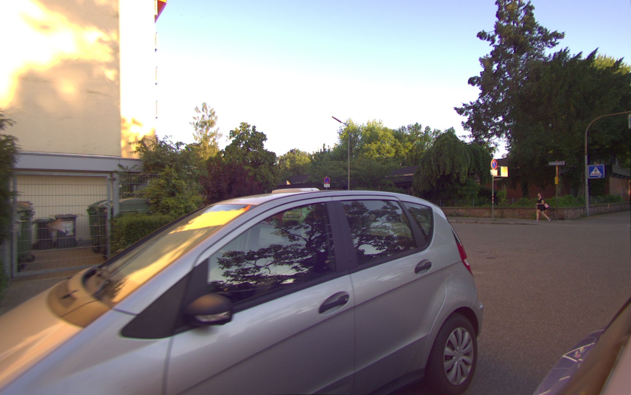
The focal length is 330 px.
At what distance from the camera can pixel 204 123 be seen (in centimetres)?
6775

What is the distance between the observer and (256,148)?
50481 millimetres

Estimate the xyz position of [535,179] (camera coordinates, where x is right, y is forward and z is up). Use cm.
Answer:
(1852, 2692, 109)

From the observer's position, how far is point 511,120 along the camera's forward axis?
1148 inches

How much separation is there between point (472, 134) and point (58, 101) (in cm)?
3211

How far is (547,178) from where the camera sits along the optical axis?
89.2 ft

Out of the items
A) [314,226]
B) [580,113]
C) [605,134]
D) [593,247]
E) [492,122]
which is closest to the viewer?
[314,226]

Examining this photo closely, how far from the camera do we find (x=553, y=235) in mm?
12207

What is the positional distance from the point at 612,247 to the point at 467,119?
2440 cm

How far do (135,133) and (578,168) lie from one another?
116ft

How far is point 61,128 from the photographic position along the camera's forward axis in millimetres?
11083

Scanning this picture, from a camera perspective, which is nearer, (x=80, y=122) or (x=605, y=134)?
(x=80, y=122)

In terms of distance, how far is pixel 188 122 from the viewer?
67.7 m

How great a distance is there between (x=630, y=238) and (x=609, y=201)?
1764 cm

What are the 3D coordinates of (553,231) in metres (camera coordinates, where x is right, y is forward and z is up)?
(9.93, 13.38, -1.48)

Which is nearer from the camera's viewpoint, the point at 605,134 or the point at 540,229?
the point at 540,229

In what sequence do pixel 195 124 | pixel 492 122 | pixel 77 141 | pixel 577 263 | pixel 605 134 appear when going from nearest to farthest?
pixel 577 263 < pixel 77 141 < pixel 605 134 < pixel 492 122 < pixel 195 124

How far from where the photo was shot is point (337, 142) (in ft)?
260

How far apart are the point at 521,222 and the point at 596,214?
7.10 m

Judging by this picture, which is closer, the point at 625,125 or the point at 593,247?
the point at 593,247

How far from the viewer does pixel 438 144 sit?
24.0 m

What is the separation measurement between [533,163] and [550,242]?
18.2 meters

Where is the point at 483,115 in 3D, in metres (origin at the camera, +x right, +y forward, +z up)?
(15.59, 29.59, 6.84)
